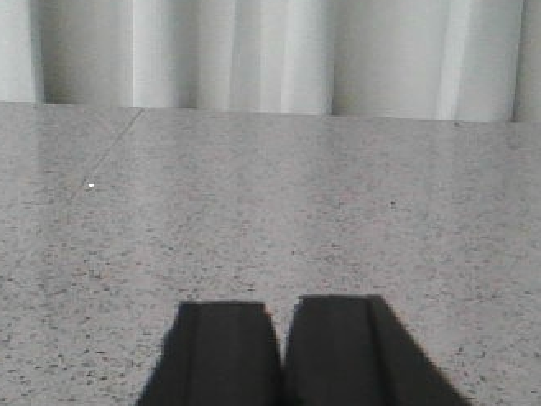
> Tell me if the surface at x=22, y=339 is nearer to the camera than 19 cm.
no
> How far away from the viewer does the surface at x=40, y=322 sit, in centimeters?
approximately 37.0 cm
> From the camera's point of view, is the surface at x=227, y=50 or the surface at x=201, y=252 farther away?
the surface at x=227, y=50
> The surface at x=250, y=32 — depth, in centimeters?
approximately 72.6 cm
> Would you say the surface at x=97, y=51 lies more than 50 cm from where the camera is?
yes
> Let me know the depth of the surface at x=242, y=0. (Unit: centimeters)
approximately 71.9 cm
